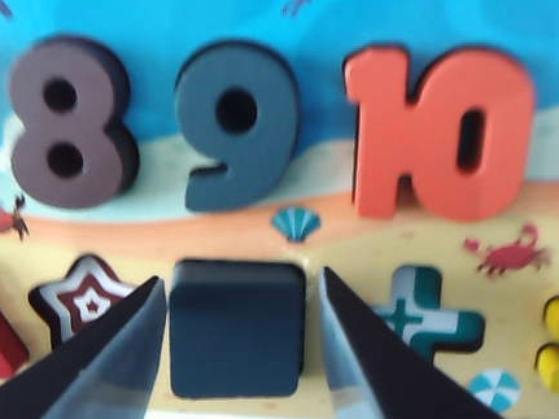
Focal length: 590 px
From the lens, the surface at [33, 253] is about 14.8 centimetres away.
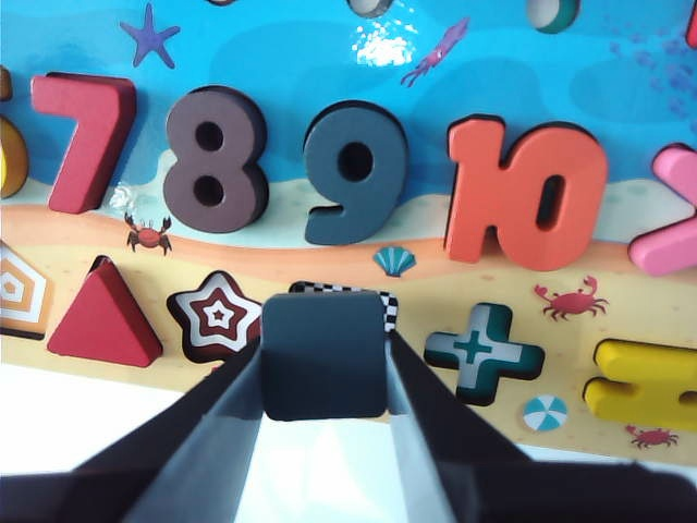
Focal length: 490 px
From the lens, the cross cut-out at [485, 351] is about 15.0 centimetres away.
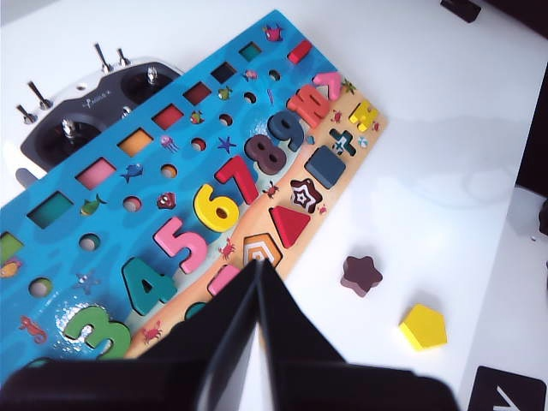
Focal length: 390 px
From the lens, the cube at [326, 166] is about 35.8 centimetres away.
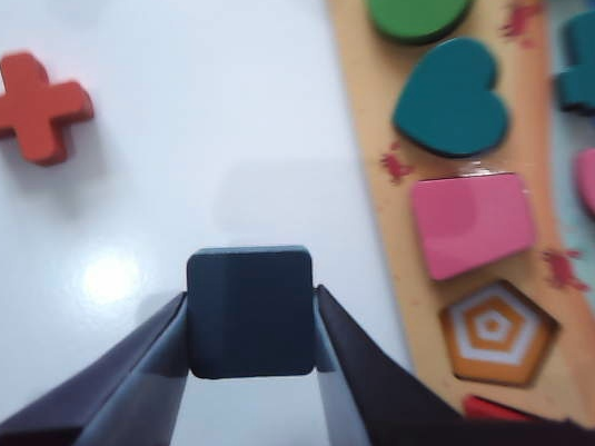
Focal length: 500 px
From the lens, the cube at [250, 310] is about 11.9 centimetres away.
